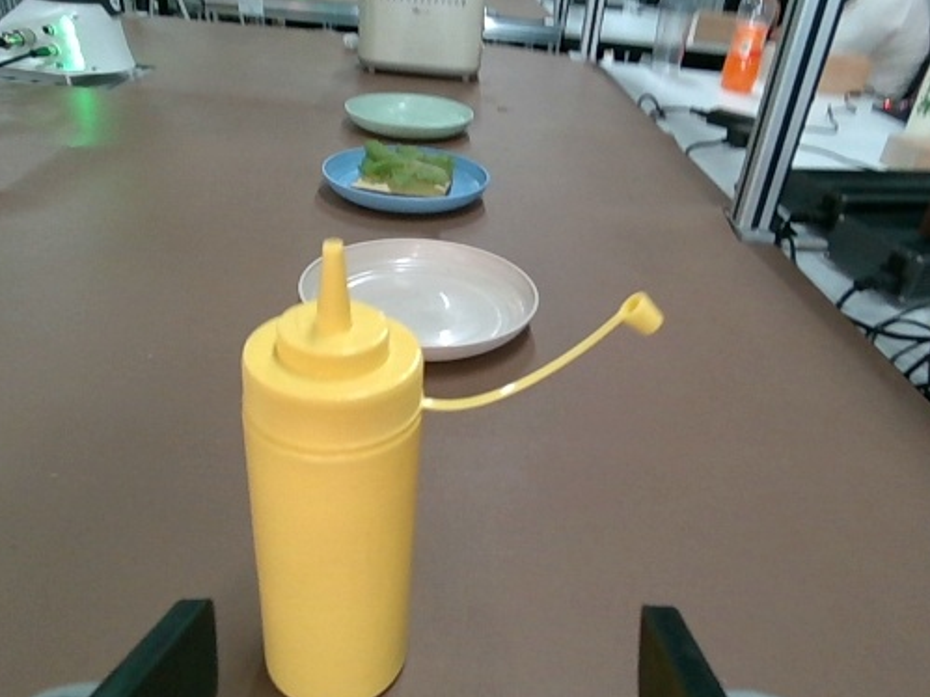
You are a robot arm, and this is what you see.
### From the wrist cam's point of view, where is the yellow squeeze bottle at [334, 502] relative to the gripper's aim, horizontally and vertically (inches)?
1.5 inches left, then 0.1 inches up

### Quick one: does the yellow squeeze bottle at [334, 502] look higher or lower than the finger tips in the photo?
higher

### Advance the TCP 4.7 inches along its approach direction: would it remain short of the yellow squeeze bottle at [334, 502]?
no

